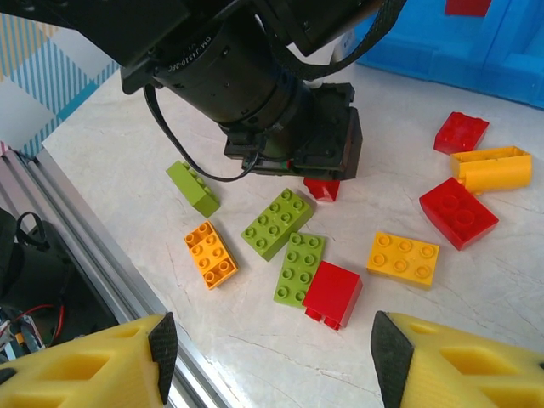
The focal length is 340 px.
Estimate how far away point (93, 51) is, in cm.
56.8
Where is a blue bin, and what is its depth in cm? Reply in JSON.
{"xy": [490, 54], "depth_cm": 26.2}
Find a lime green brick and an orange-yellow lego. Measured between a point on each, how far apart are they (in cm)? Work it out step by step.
Lime green brick: at (304, 246), depth ≈ 29.6 cm
Orange-yellow lego: at (216, 265), depth ≈ 30.6 cm
Offset across the image ≈ 8.2 cm
Depth offset = 30.6 - 29.6 = 1.0 cm
Straight-line distance = √(offset across the image² + depth offset²) = √(8.2² + 1.0²) = 8.3 cm
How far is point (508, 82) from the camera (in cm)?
26.8
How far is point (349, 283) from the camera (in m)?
0.249
